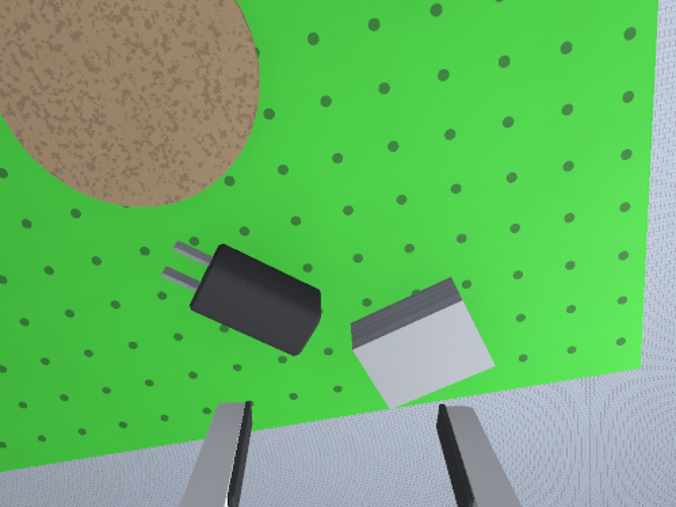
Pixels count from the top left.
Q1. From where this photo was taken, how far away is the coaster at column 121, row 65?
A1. 18.3 centimeters.

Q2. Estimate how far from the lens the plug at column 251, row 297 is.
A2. 19.5 centimeters.

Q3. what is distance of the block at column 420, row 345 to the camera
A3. 21.3 centimeters.

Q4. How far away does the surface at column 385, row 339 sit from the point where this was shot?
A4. 21.2 centimeters.

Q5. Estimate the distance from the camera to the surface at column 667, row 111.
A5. 107.8 centimeters.

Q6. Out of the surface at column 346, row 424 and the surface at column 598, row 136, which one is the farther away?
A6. The surface at column 346, row 424.

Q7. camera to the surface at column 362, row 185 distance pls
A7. 20.7 centimeters.

